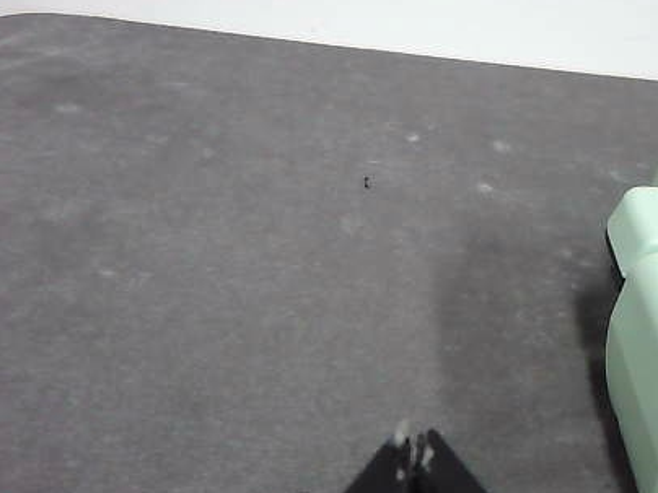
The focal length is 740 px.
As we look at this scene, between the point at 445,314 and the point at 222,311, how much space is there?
0.10 metres

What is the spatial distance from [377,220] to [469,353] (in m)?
0.12

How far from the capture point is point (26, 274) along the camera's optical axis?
35.8 cm

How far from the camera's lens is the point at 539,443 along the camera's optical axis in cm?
27.4

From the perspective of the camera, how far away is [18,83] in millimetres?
560

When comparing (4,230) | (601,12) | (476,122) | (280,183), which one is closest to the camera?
(4,230)

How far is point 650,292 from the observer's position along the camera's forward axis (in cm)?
24.5

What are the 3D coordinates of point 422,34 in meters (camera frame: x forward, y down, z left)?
(0.677, -0.193, -0.086)

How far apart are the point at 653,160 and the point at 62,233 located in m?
0.38

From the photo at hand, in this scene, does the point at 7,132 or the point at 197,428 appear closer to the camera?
the point at 197,428

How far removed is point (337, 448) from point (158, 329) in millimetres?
102

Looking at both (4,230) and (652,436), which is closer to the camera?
(652,436)

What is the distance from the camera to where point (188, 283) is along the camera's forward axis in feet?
1.17

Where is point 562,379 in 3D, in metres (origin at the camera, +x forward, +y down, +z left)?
(0.305, 0.057, -0.099)

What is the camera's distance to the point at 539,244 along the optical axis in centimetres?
40.2

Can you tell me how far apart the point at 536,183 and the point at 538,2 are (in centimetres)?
25.9

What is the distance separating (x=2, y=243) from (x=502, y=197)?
0.27 m

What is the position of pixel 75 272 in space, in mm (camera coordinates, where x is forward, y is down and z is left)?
(361, 13, 117)

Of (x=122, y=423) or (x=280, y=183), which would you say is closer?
(x=122, y=423)

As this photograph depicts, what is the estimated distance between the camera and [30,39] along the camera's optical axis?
2.130ft

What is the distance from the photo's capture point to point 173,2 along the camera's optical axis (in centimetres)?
69.3

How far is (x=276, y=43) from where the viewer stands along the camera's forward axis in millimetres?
690

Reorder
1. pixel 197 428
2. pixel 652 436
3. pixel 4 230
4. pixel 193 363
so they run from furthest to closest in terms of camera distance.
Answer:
1. pixel 4 230
2. pixel 193 363
3. pixel 197 428
4. pixel 652 436
